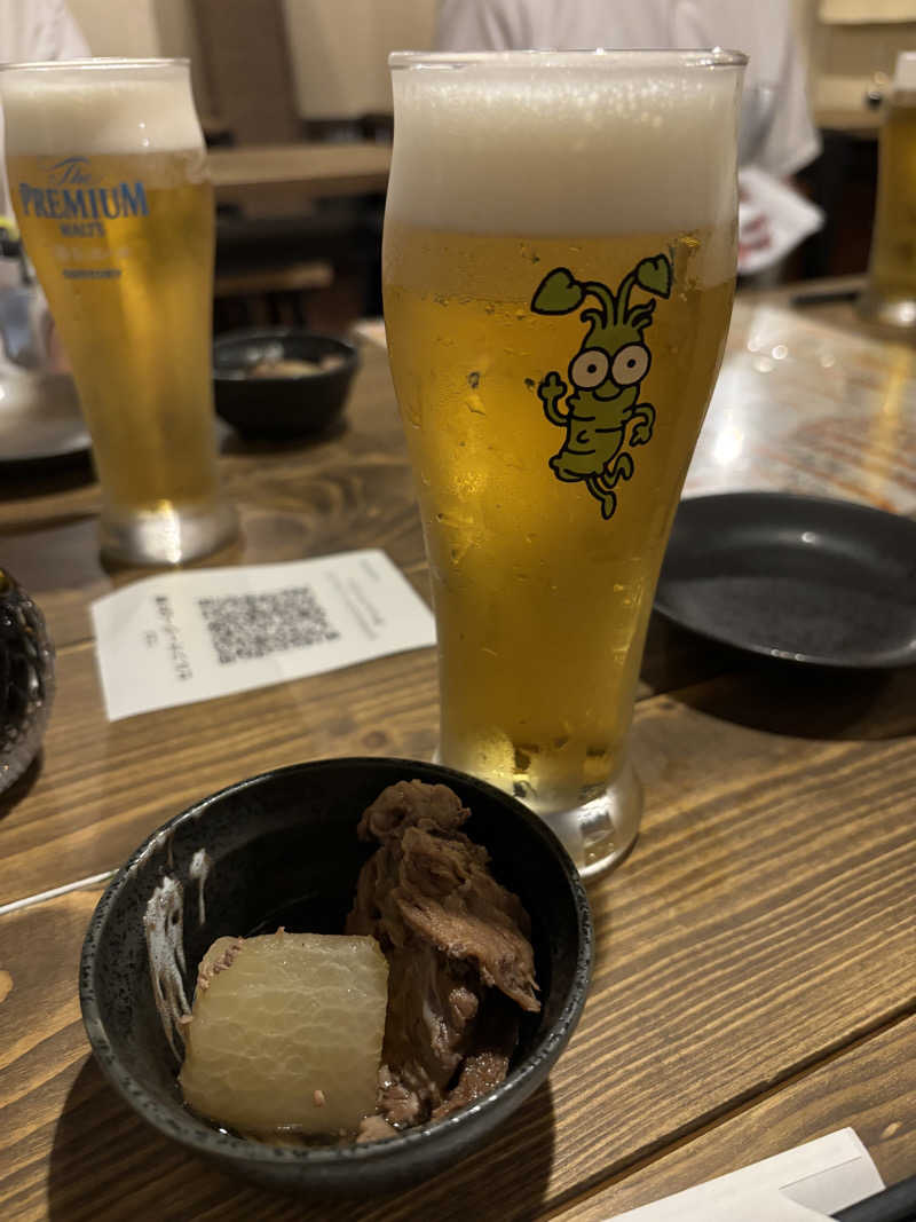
Relative to the camera, the beer glass at table edge at <553, 386> sits at a depth of 293 mm.
As far as I can tell, the spot at pixel <36, 188> is 429 mm from the camera.
The camera depth at the spot at pixel <241, 890> is 312 mm.
With the daikon radish piece at <287, 1033> set to zero depth, the spot at pixel <601, 854> sits at 83 mm.
As the crow flies, the spot at pixel <36, 188> to the beer glass at table edge at <553, 386> is 217 mm.
From the daikon radish piece at <287, 1033> to the spot at pixel <241, 890> it is 51 mm.
